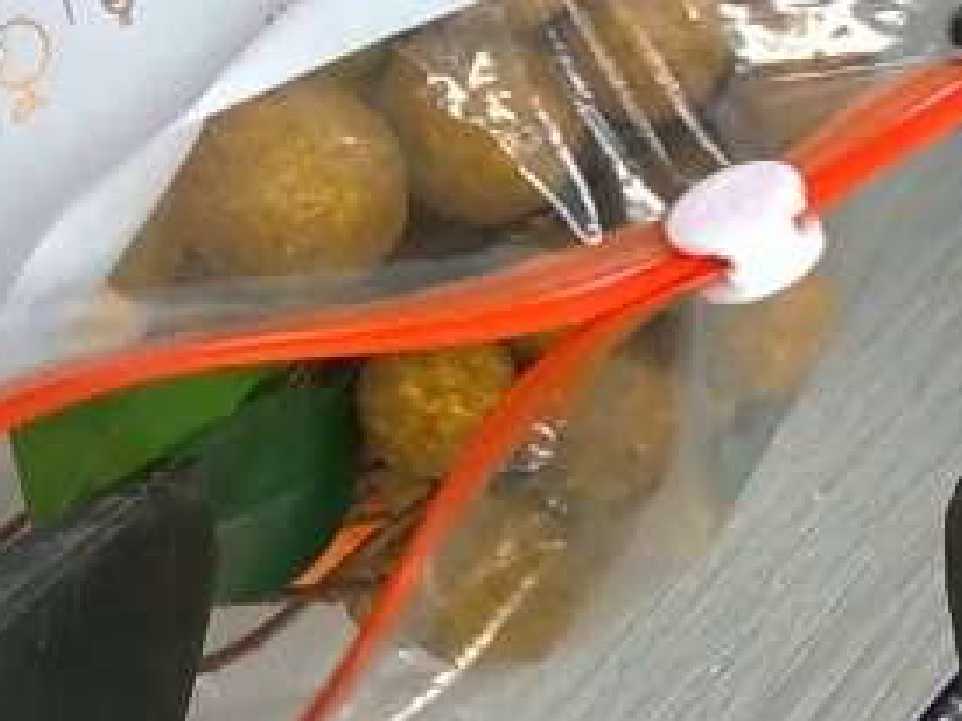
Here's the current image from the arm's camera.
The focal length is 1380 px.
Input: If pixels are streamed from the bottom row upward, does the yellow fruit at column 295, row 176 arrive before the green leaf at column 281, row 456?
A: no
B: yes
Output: A
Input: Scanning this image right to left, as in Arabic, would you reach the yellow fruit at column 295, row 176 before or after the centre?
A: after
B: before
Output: A
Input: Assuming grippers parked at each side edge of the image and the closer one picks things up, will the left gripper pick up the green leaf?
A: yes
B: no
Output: A
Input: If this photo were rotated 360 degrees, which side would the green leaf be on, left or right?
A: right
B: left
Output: B
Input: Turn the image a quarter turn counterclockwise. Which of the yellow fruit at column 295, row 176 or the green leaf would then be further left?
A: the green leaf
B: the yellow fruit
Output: B
